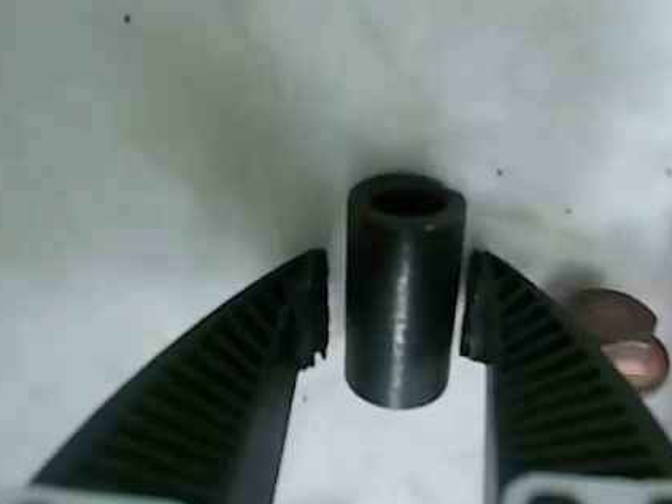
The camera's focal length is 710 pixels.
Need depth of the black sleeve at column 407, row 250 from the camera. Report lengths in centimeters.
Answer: 12.5 cm or so.
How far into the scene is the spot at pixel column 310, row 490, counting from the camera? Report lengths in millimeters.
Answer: Looks like 179 mm.
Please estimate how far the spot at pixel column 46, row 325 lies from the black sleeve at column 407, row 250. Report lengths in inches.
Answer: Estimated: 3.4 in.
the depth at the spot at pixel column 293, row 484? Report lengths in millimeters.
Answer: The depth is 178 mm.
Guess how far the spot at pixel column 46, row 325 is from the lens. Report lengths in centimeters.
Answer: Somewhere near 16.4 cm.
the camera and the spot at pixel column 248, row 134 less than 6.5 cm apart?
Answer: nope
